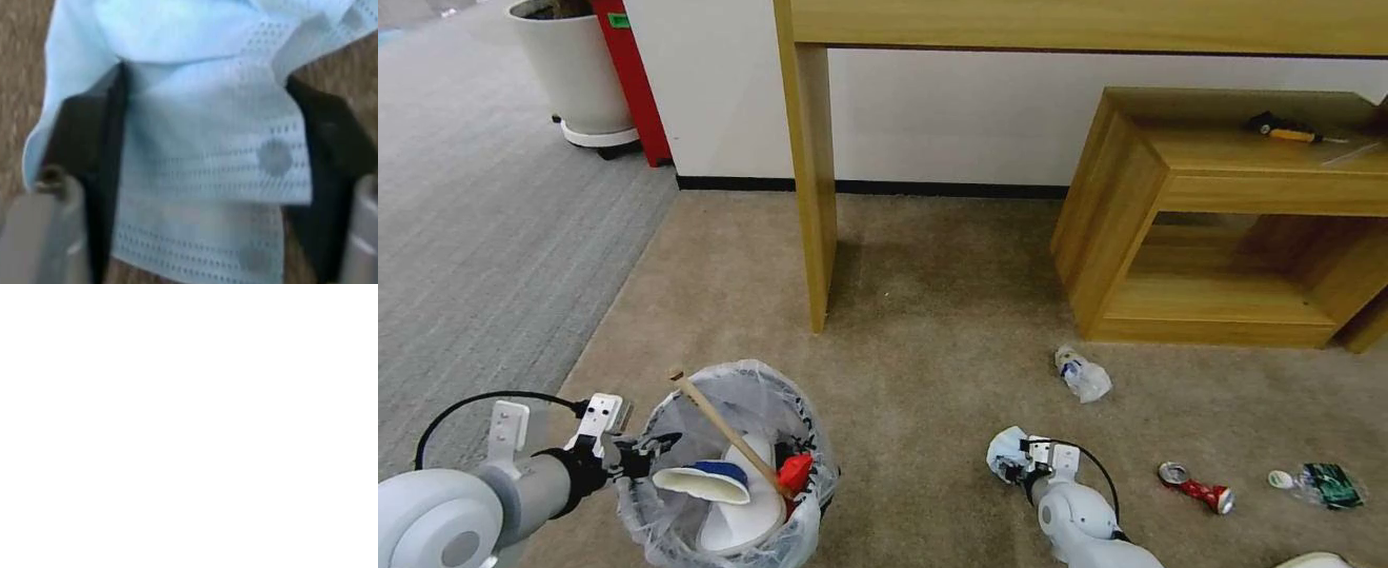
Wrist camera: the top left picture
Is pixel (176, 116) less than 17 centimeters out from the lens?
Yes
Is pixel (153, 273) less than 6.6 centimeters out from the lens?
No
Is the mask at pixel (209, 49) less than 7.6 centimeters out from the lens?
No
